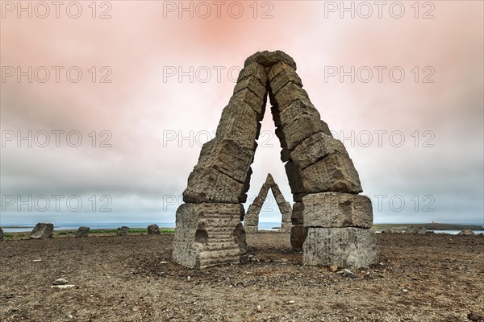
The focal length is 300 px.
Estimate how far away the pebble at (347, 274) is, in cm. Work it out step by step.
Edge pixels: (338, 272), (357, 275)
Physical span: about 35.4 cm
Span in the image = sqrt((357 - 338)^2 + (275 - 272)^2) = 19 px
Depth = focal length * physical span / span in the image = 300 * 35.4 / 19 = 558.9 cm
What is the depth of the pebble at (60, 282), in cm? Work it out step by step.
Edge pixels: (52, 282), (68, 281)
Physical span: about 26.9 cm
Span in the image = sqrt((68 - 52)^2 + (282 - 281)^2) = 16 px
Depth = focal length * physical span / span in the image = 300 * 26.9 / 16 = 504.4 cm
